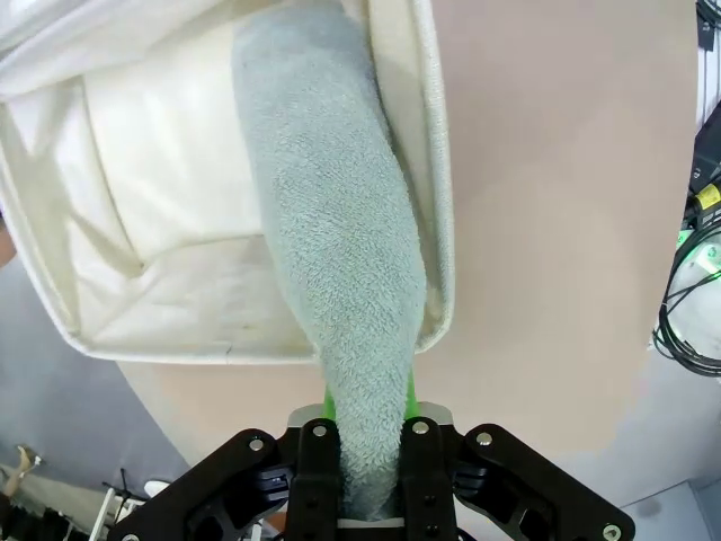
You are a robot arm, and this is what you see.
Of the surface at column 308, row 166 and the surface at column 213, row 157, the camera is closer to the surface at column 308, row 166.
Taking depth into account, the surface at column 616, row 198 and the surface at column 213, row 157 are 34.7 centimetres apart.
Of the surface at column 263, row 395 and the surface at column 616, row 198, the one with the larger depth is the surface at column 263, row 395.
The scene depth at the surface at column 361, row 440 is 11.3 centimetres.
The nearer to the camera, of the surface at column 77, row 508 and the surface at column 553, row 92, is the surface at column 553, row 92.
